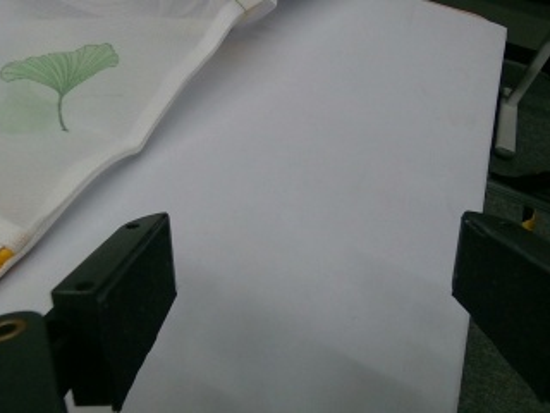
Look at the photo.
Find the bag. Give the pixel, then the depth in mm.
x=47, y=129, 170 millimetres
